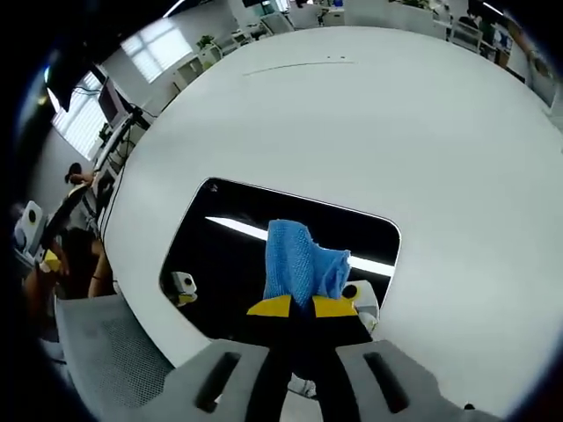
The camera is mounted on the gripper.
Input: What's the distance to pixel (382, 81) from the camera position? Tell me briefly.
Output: The picture puts pixel (382, 81) at a depth of 0.228 m.
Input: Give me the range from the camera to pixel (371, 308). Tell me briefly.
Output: The z-distance from the camera to pixel (371, 308) is 0.110 m.
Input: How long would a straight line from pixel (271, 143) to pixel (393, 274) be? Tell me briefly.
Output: The estimated distance from pixel (393, 274) to pixel (271, 143) is 0.195 m.
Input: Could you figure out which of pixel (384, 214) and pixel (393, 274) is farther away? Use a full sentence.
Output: Between pixel (384, 214) and pixel (393, 274), the one lying at greater depth is pixel (384, 214).
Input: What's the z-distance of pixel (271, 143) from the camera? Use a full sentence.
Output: The estimated depth of pixel (271, 143) from the camera is 0.219 m.
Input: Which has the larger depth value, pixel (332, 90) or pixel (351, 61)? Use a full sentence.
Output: When pixel (332, 90) and pixel (351, 61) are compared by camera distance, the farther is pixel (351, 61).
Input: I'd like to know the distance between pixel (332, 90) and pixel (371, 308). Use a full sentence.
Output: The direct distance between pixel (332, 90) and pixel (371, 308) works out to 0.292 m.
